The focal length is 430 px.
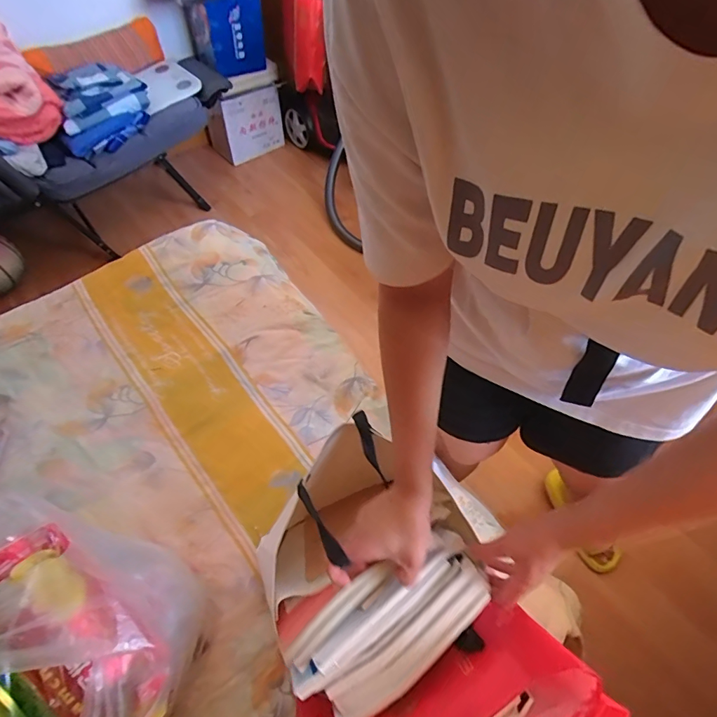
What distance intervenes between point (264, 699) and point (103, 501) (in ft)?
1.370

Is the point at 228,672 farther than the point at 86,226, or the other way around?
the point at 86,226

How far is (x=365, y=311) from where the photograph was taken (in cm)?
166.7

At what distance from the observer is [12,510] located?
1.458 ft

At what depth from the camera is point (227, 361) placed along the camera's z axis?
0.898 metres

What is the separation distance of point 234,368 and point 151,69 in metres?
1.395

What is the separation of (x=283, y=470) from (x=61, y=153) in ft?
4.288

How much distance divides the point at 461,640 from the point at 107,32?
7.094 ft

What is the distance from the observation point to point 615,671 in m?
1.101

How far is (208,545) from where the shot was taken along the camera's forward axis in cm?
74.4

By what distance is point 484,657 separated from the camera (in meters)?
0.456

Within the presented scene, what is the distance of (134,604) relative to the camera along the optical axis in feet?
1.498

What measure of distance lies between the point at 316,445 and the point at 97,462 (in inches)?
15.96

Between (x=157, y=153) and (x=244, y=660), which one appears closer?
(x=244, y=660)

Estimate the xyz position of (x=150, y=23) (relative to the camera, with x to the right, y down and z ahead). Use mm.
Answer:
(-818, -1317, 1672)

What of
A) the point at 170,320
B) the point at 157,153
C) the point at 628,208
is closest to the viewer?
the point at 628,208

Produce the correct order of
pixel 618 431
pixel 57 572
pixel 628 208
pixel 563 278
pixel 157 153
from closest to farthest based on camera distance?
1. pixel 628 208
2. pixel 563 278
3. pixel 57 572
4. pixel 618 431
5. pixel 157 153

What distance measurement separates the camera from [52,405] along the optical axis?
843 mm

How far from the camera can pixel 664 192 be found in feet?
0.664

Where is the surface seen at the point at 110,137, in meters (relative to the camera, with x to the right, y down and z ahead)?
(-0.823, -0.734, 1.411)

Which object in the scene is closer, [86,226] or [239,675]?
[239,675]

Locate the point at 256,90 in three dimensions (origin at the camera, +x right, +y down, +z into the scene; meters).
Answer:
(-0.443, -1.161, 1.845)

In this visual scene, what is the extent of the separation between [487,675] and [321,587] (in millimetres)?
194
